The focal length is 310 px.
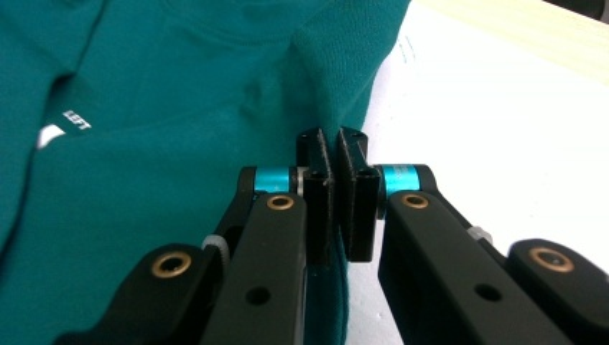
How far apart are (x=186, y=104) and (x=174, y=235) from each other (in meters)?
0.070

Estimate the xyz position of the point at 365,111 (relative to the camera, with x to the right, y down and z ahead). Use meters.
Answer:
(0.030, -0.030, 0.153)

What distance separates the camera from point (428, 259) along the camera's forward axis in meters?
0.059

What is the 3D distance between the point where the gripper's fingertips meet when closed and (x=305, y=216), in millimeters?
42

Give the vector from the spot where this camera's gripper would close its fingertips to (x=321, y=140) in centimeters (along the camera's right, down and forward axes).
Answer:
(-0.3, -1.8, -0.3)

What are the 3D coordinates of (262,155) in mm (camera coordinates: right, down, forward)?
(-18, -7, 134)

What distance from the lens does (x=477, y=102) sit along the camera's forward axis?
0.156 meters

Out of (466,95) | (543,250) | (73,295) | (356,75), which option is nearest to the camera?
(543,250)

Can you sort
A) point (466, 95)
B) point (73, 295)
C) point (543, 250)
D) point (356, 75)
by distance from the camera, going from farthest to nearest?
point (466, 95) > point (356, 75) > point (73, 295) > point (543, 250)

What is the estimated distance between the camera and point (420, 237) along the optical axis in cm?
6.4

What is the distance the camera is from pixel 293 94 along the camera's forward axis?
148 millimetres

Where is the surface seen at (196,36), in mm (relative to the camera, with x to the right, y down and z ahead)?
(-61, -76, 175)

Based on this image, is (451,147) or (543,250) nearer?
(543,250)

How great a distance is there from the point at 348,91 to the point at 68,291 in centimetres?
12.5

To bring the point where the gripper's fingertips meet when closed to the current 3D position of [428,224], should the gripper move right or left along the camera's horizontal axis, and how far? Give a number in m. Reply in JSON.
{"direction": "right", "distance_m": 0.018}

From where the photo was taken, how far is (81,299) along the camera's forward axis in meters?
0.103

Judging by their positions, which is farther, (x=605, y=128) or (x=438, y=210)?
(x=605, y=128)

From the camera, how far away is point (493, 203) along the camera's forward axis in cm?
13.4

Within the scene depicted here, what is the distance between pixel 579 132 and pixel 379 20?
11.0 cm

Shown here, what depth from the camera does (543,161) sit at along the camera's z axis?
142 mm

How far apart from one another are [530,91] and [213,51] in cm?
16.9

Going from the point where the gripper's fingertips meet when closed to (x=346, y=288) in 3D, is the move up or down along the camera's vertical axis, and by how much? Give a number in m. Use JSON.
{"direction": "down", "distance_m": 0.031}

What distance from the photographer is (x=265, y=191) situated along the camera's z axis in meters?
0.089

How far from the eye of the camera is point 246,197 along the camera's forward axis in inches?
3.40

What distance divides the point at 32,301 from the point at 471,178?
0.173m

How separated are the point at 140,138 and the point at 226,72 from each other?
5.6cm
